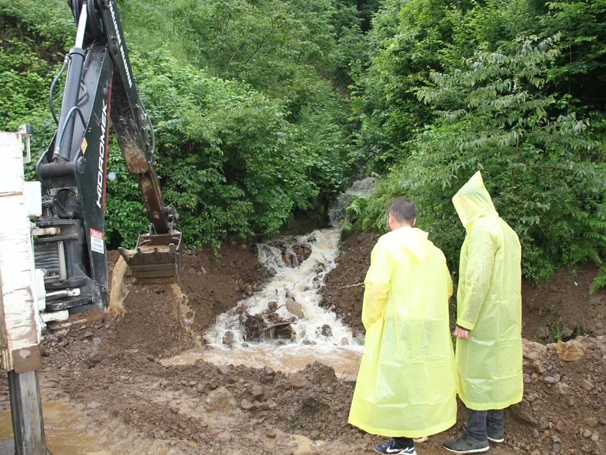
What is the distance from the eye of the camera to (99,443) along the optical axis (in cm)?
364

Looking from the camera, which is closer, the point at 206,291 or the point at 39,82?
the point at 206,291

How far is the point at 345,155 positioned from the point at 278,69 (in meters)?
3.28

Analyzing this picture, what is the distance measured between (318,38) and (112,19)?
43.3ft

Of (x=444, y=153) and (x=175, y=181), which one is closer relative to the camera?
(x=444, y=153)

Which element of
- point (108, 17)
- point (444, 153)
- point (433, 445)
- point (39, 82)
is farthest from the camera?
point (39, 82)

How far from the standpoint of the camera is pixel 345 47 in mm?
18374

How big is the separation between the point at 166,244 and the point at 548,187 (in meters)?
4.81

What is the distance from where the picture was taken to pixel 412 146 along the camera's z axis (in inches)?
377

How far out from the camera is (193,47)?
13656 mm

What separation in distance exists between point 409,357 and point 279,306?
534 cm

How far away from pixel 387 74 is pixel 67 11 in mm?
8599

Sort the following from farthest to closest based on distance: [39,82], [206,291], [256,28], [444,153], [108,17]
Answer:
[256,28] > [39,82] > [206,291] > [444,153] > [108,17]

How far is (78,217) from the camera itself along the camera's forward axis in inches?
124

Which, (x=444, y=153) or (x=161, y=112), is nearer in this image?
(x=444, y=153)

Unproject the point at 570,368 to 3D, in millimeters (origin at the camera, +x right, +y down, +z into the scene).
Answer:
(2354, 1242, 4162)

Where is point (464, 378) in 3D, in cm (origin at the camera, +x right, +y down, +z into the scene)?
(114, 107, 335)

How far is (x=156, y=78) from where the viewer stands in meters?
9.36

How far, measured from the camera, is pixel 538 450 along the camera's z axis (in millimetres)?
3422

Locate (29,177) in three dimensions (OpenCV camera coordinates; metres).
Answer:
(-4.51, -0.82, 7.82)

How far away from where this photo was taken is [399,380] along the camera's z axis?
3065 millimetres

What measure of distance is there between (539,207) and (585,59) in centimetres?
356

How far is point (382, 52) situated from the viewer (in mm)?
12144
